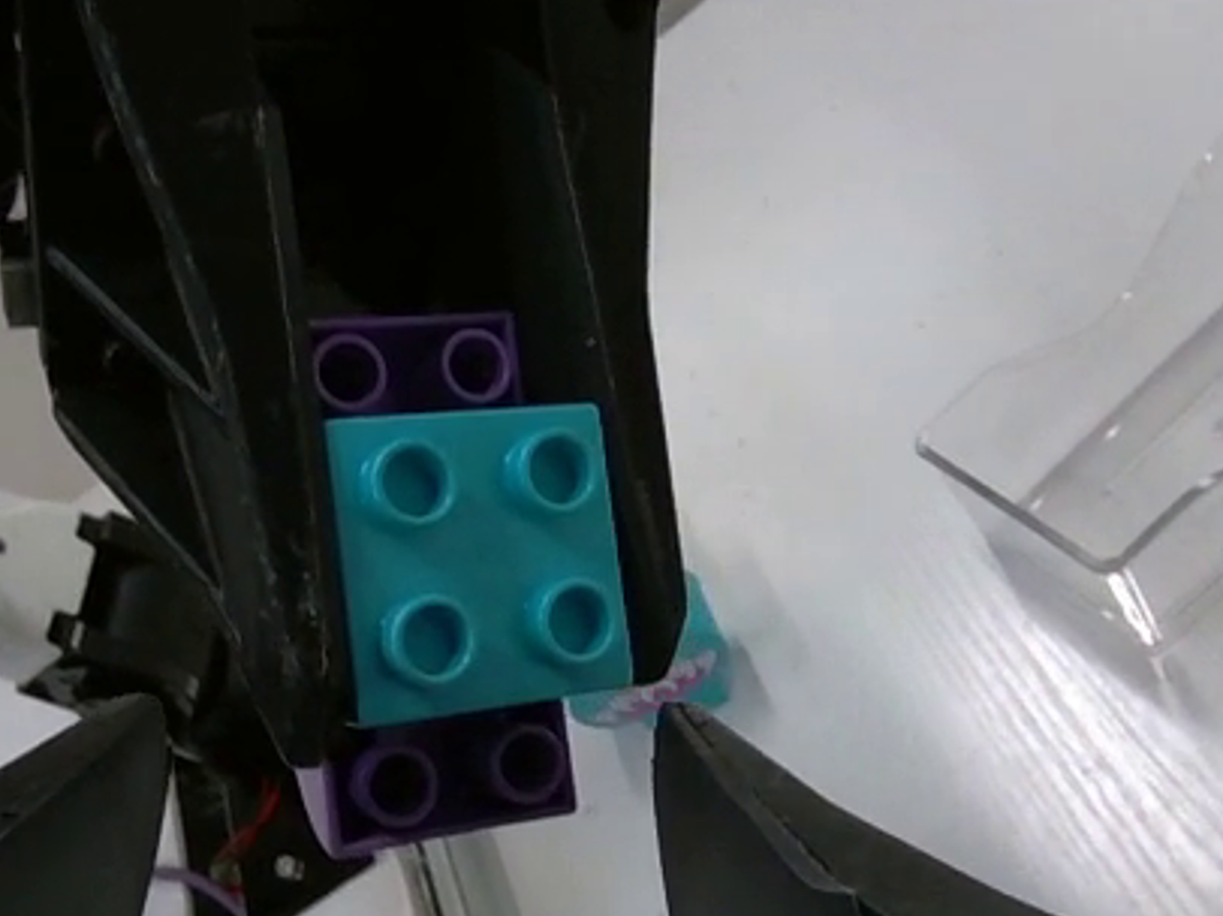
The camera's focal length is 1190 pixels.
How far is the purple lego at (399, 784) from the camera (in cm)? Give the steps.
Physical size: about 3.0 cm
Opposite edges: (309, 803), (566, 751)
Apparent size = sqrt((566 - 309)^2 + (803 - 751)^2) = 262 px
Depth = focal length * physical size / apparent size = 1190 * 3.0 / 262 = 13.6 cm
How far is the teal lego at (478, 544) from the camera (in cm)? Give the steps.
Physical size: about 3.2 cm
Opposite edges: (464, 409), (495, 706)
Apparent size = sqrt((495 - 464)^2 + (706 - 409)^2) = 299 px
Depth = focal length * physical size / apparent size = 1190 * 3.2 / 299 = 12.7 cm
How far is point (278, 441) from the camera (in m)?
0.12
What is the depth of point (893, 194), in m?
0.52
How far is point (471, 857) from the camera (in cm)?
49.1
